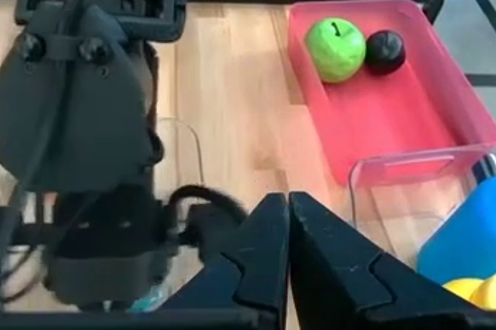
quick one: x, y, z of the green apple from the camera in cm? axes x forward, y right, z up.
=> (56.9, 10.1, 11.9)
